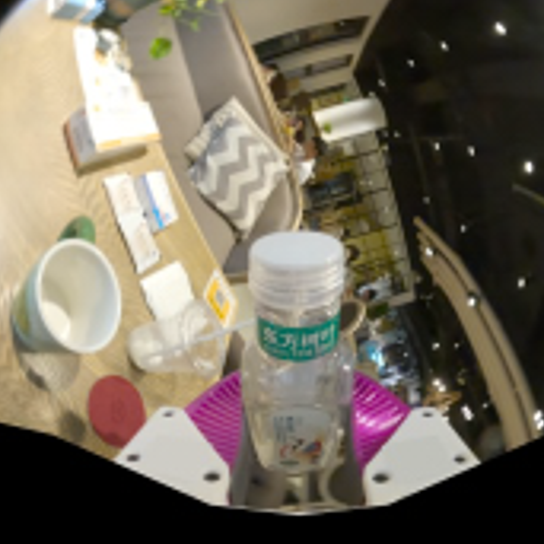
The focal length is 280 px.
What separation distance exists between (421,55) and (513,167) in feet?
7.384

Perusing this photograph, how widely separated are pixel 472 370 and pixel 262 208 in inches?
192.70

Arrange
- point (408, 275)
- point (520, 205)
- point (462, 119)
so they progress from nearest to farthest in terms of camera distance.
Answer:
point (520, 205) < point (462, 119) < point (408, 275)

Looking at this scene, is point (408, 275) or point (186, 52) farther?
point (408, 275)

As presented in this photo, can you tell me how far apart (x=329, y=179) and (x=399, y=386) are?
4637 mm

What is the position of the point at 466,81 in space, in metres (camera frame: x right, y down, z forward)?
(2.271, -2.314, 2.086)

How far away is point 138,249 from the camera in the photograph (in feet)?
1.217

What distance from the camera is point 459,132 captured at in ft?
8.981

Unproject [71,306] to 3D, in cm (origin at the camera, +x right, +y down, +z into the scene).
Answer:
(-20.0, 3.6, 21.9)

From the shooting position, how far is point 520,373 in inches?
87.10

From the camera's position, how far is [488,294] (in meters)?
3.202

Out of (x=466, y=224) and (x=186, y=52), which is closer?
(x=186, y=52)

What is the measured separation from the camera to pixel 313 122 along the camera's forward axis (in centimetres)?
391.1

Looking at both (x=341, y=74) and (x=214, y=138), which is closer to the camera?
(x=214, y=138)

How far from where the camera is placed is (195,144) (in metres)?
1.047

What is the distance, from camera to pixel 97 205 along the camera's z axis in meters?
0.308

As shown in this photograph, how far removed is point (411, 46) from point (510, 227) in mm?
3103

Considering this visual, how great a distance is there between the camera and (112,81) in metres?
0.334

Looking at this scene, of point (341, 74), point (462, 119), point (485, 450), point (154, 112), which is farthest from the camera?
point (341, 74)

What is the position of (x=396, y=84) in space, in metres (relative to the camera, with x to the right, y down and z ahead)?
(2.135, -3.371, 3.760)

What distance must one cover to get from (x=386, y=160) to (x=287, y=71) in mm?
2781

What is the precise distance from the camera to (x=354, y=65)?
4.173m

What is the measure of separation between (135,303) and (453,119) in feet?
13.615
